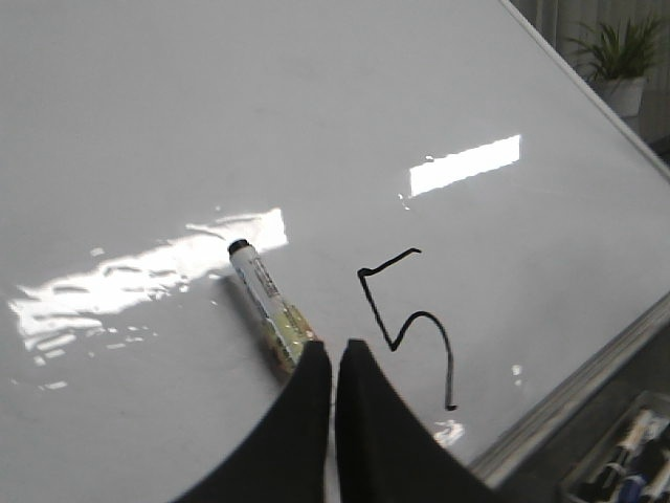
| camera-to-surface at <240, 357> distance | 29.0 cm |
| measured distance the surface at <91, 95> to the surface at <458, 453> | 32.7 cm |
| Euclidean the surface at <134, 167>–the surface at <380, 68> | 26.7 cm |
| Euclidean distance the surface at <338, 241> to the surface at <240, 357> | 11.3 cm |
